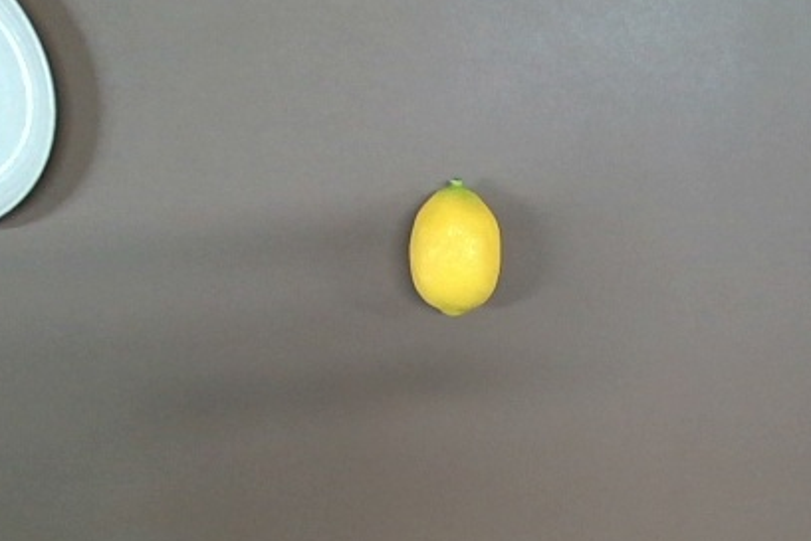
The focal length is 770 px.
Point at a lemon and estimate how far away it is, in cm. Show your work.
Pixel: (455, 244)
Edge pixels: (456, 179), (456, 316)
Span in the image = 316 - 179 = 137 px
Real span: about 9.2 cm
Depth = focal length * real span / span in the image = 770 * 9.2 / 137 = 51.7 cm
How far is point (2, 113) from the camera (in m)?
0.524
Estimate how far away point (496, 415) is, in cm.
60.6
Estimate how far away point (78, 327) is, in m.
0.583
